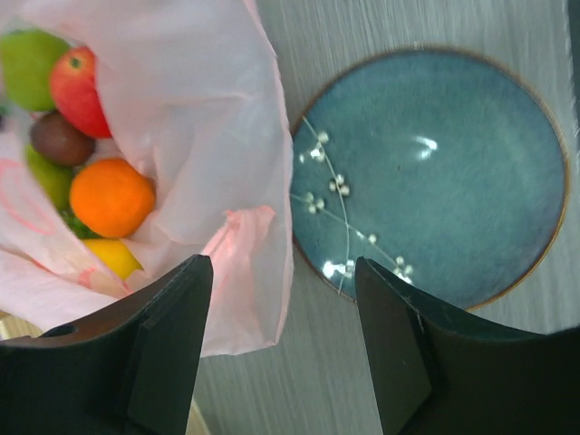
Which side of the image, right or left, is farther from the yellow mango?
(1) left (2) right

(2) right

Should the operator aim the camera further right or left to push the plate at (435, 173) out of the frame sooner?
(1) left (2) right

(1) left

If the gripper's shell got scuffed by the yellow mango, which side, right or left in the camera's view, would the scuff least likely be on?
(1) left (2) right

(2) right

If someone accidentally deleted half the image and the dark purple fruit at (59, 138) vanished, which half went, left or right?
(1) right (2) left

(2) left

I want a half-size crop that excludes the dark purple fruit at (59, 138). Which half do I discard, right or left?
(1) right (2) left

(2) left

